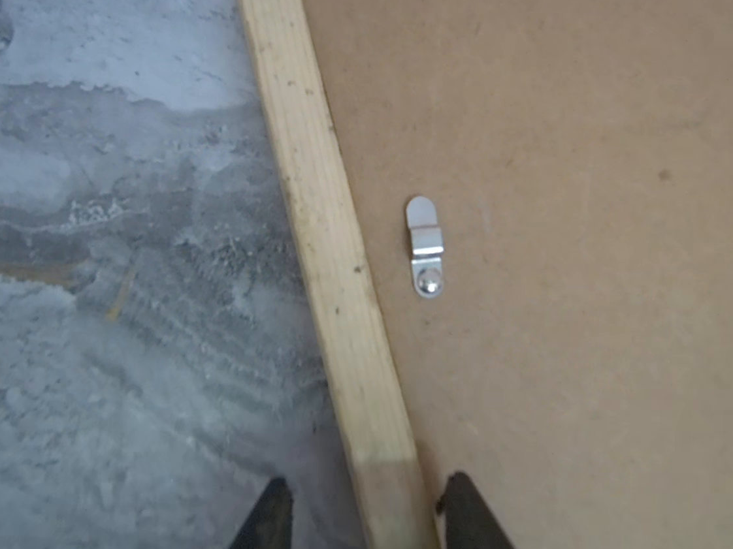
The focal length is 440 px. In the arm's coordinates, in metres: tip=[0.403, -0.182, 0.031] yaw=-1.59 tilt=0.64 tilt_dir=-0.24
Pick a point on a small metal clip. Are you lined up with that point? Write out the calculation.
Small metal clip: pixel (421, 211)
Where the gripper would land if it went straight down: (362, 503)
Offset right in the image ≈ 0.016 m
Offset up in the image ≈ 0.062 m
Image right, in the arm's axes = (cos(yaw), sin(yaw)) = (cos(-1.59), sin(-1.59)) = (-0.019, -1.000)
Image up, in the arm's axes = (-sin(yaw), cos(yaw)) = (1.000, -0.019)
Move = offset right · image right + offset up · image up = 0.016 · (-0.019, -1.000) + 0.062 · (1.000, -0.019) = (0.062, -0.017) m
Target = tip + move = (0.403, -0.182) + (0.062, -0.017) = (0.465, -0.199) m
Length of the move = √(0.062² + (-0.017)²) = 0.064 m
Lined up (within 0.02 m)? 0.064 ≥ 0.02, so no
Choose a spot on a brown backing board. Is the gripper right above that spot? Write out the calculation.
Brown backing board: pixel (673, 67)
Where the gripper would land if it went straight down: (362, 503)
Offset right in the image ≈ 0.093 m
Offset up in the image ≈ 0.105 m
Image right, in the arm's axes = (cos(yaw), sin(yaw)) = (cos(-1.59), sin(-1.59)) = (-0.019, -1.000)
Image up, in the arm's axes = (-sin(yaw), cos(yaw)) = (1.000, -0.019)
Move = offset right · image right + offset up · image up = 0.093 · (-0.019, -1.000) + 0.105 · (1.000, -0.019) = (0.103, -0.095) m
Target = tip + move = (0.403, -0.182) + (0.103, -0.095) = (0.506, -0.277) m
Length of the move = √(0.103² + (-0.095)²) = 0.140 m
Lined up (within 0.02 m)? 0.140 ≥ 0.02, so no
